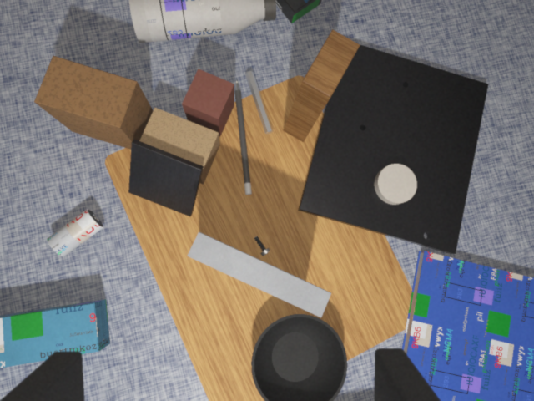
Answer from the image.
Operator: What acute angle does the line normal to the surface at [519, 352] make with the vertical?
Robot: Approx. 0°
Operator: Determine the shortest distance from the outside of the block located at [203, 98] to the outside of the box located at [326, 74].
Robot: Approx. 6.5 centimetres
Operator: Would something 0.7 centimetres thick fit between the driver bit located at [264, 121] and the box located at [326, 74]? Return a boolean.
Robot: True
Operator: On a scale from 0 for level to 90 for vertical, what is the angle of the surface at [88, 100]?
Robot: Approx. 0°
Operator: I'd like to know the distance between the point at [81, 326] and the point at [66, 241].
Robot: Approx. 8.7 centimetres
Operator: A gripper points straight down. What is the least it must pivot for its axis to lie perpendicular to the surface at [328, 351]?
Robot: Approx. 49°
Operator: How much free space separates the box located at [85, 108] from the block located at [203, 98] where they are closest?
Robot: Approx. 3.9 centimetres
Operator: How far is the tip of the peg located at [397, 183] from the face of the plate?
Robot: Approx. 1.2 centimetres
